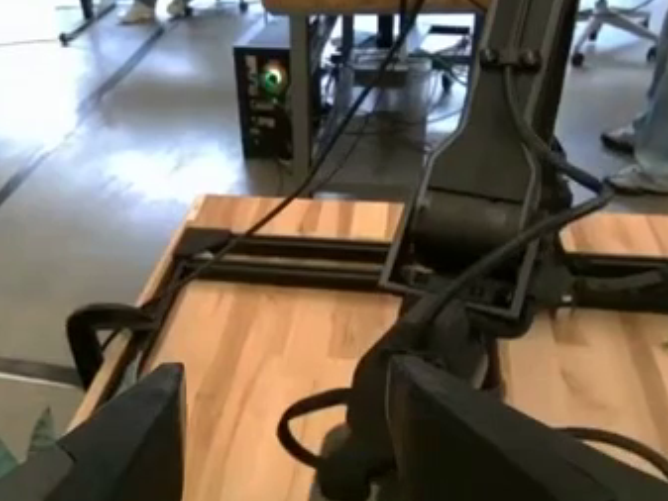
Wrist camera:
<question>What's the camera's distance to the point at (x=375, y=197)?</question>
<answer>About 2307 millimetres from the camera.</answer>
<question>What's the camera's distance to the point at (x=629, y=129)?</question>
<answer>About 2742 millimetres from the camera.</answer>
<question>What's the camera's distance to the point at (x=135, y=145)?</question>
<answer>About 2770 millimetres from the camera.</answer>
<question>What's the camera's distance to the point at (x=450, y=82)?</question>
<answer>About 3098 millimetres from the camera.</answer>
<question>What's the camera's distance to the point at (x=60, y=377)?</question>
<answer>About 1672 millimetres from the camera.</answer>
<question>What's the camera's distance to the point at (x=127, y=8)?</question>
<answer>About 4344 millimetres from the camera.</answer>
